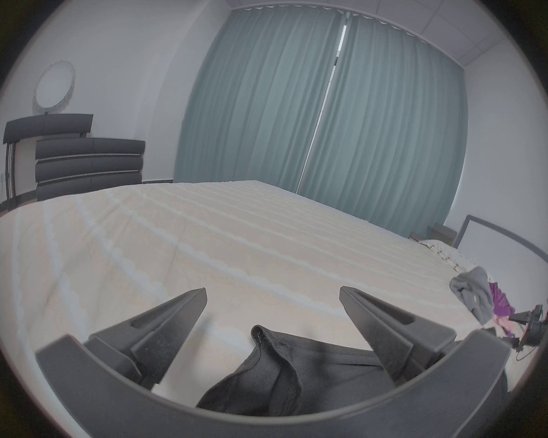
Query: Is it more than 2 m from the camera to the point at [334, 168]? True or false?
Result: False.
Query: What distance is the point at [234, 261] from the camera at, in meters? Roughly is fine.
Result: Close to 0.20 m.
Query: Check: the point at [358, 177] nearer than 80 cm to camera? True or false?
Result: False.
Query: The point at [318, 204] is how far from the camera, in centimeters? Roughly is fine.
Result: Roughly 97 cm from the viewpoint.
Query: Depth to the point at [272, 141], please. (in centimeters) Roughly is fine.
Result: Roughly 135 cm from the viewpoint.
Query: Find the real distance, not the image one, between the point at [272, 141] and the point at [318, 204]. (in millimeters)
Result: Around 817 mm, point to point.
